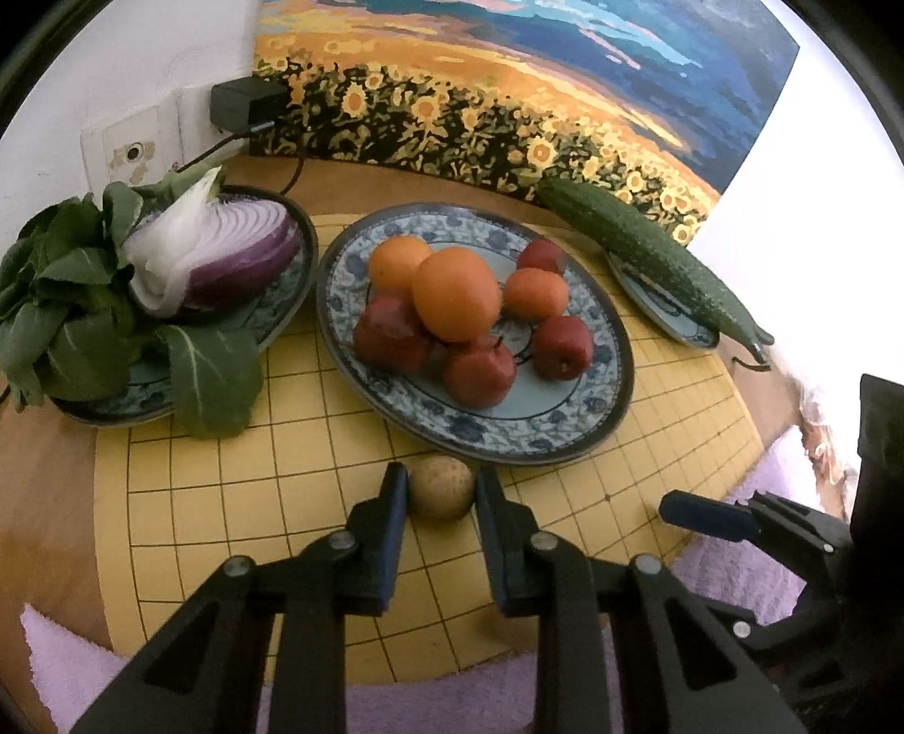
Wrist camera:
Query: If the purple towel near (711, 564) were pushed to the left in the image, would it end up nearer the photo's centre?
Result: yes
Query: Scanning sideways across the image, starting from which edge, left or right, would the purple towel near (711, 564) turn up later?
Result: left
